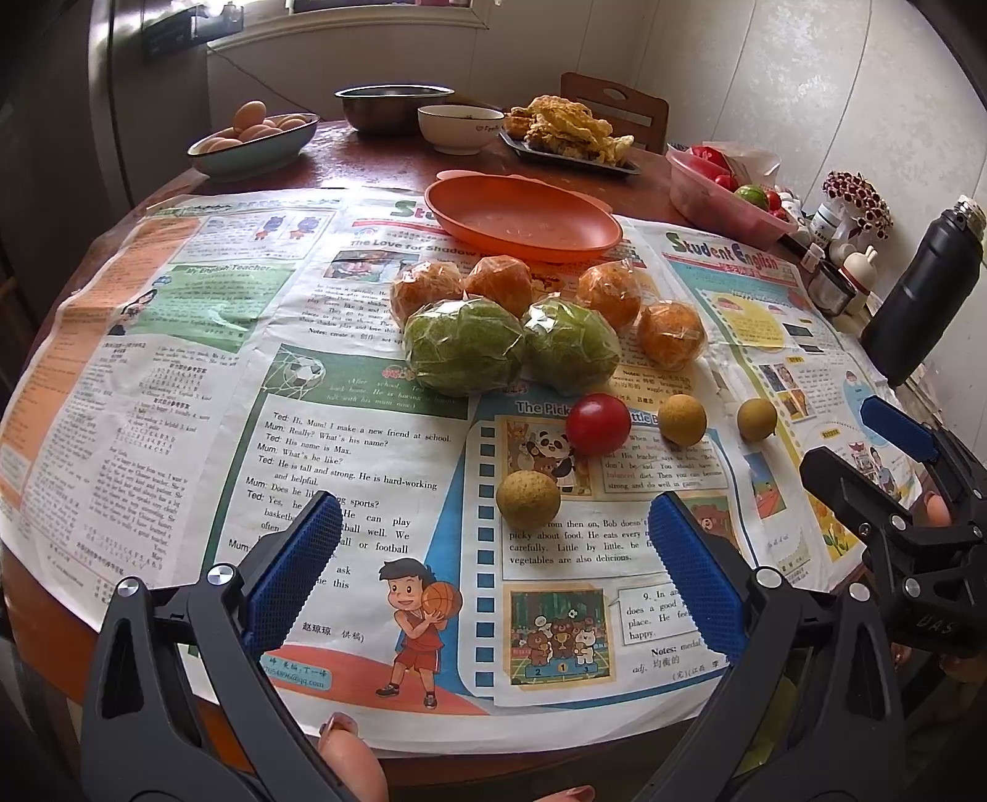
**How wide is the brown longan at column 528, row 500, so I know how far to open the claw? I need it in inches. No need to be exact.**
1 inch

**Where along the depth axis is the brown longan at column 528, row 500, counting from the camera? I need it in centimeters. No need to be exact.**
13 centimeters

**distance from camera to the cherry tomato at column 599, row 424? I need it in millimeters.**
158 millimeters

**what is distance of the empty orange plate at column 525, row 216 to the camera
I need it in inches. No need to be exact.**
12 inches

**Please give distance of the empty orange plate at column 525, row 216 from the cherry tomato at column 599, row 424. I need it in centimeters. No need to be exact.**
23 centimeters

